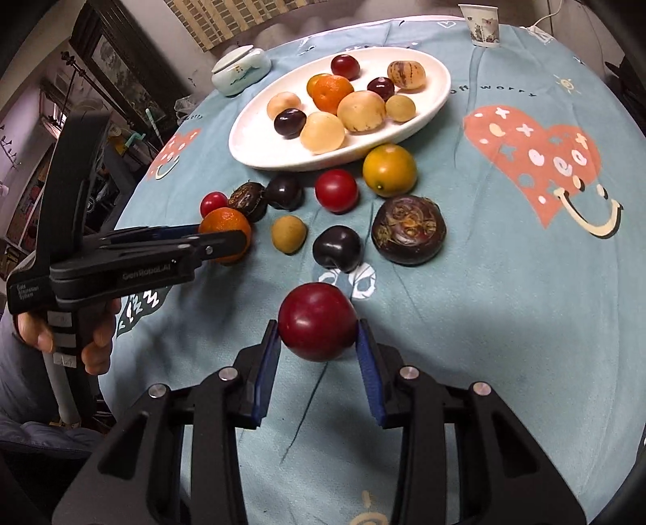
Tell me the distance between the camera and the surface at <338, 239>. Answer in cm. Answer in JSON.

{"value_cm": 15.1}

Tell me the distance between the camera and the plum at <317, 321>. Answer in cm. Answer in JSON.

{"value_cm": 10.3}

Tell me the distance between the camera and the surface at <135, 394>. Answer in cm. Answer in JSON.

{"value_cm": 18.7}

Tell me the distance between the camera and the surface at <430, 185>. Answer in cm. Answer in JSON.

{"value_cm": 16.1}

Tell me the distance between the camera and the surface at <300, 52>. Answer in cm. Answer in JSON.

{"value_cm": 41.2}

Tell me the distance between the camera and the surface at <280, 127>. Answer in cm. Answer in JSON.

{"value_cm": 22.7}

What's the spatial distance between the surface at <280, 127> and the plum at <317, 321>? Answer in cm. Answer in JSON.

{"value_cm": 21.0}

